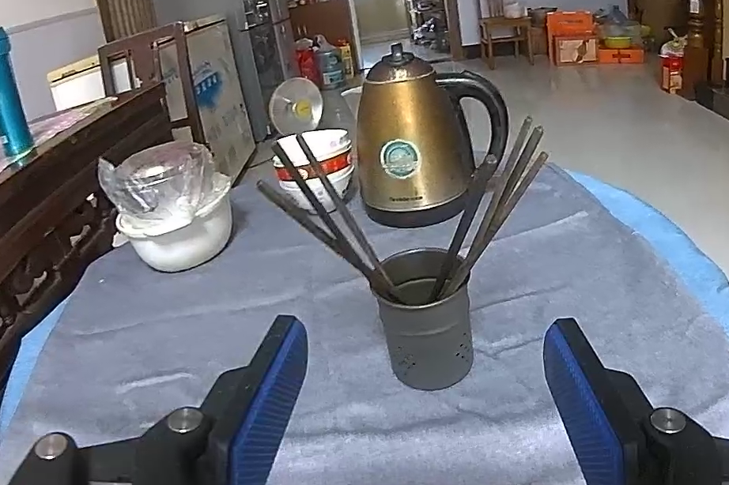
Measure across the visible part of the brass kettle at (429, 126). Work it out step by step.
Actual span ≈ 22.3 cm
Endpoints: (391, 226), (452, 71)
Span in pixels = √((452 − 391)² + (226 − 71)²) = 167 px
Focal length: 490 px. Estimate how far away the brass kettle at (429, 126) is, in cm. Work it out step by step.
Depth = focal length × actual span ÷ span in pixels = 490 × 22.3 ÷ 167 = 65.4 cm
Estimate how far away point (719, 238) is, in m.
1.511
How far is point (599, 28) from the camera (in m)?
4.168
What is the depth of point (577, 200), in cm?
66.1
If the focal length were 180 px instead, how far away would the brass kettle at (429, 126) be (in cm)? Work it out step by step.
Depth = focal length × actual span ÷ span in pixels = 180 × 22.3 ÷ 167 = 24.0 cm
